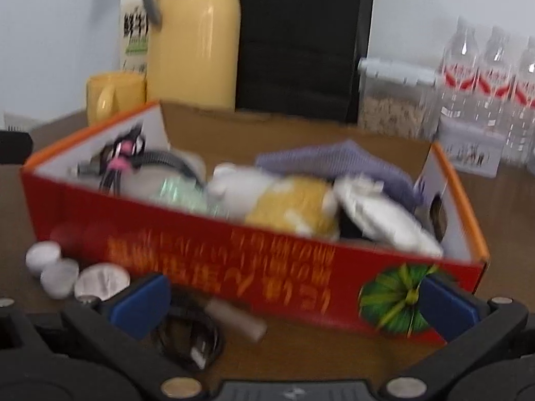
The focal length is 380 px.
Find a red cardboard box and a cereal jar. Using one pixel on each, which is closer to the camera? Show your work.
Red cardboard box: at (243, 251), depth: about 21.8 cm
Cereal jar: at (392, 97), depth: about 53.9 cm
Depths: 21.8 < 53.9
Closer: red cardboard box
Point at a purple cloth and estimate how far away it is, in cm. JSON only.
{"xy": [337, 158], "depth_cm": 27.0}
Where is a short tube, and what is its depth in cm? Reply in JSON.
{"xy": [236, 318], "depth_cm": 22.9}
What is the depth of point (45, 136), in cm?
49.4
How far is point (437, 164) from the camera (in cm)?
35.8
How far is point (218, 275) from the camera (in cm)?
23.0
